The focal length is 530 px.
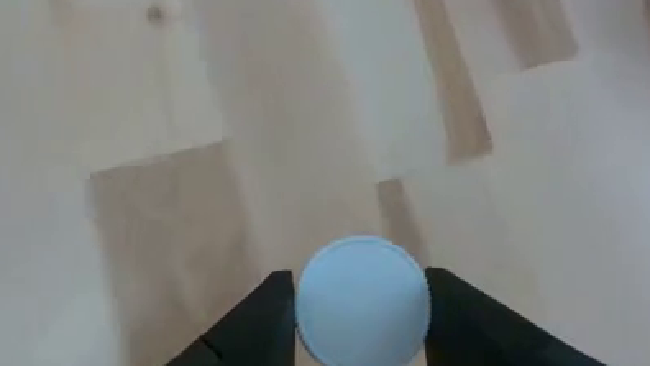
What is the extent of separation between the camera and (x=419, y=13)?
192 mm

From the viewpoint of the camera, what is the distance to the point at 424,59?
188 mm

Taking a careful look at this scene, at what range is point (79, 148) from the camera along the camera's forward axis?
16.7cm

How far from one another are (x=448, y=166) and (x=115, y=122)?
0.11 m

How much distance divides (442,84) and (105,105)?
113 mm

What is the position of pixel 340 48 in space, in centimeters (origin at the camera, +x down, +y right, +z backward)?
(-4.6, 0.5, -18.5)

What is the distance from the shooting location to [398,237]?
0.17 m

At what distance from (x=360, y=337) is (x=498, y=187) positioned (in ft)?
0.35

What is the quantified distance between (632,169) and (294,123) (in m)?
0.12

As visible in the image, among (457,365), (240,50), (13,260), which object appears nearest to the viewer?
(457,365)

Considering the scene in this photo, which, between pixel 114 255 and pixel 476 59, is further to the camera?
pixel 476 59

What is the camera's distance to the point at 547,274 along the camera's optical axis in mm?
178

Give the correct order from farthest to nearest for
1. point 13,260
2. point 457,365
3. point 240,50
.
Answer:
point 240,50 → point 13,260 → point 457,365

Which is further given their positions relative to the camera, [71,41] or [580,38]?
[580,38]

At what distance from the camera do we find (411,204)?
17.7cm

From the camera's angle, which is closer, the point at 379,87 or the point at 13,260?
the point at 13,260

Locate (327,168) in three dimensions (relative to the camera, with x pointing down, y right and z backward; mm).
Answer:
(-5, 1, -176)

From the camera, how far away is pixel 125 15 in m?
0.18

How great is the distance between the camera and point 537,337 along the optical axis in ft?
0.24

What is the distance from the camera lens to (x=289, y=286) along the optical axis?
0.10m

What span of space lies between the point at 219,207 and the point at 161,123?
33 mm

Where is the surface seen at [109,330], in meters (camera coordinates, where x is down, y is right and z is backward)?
(0.045, -0.065, -0.157)

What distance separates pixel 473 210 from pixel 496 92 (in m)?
0.04
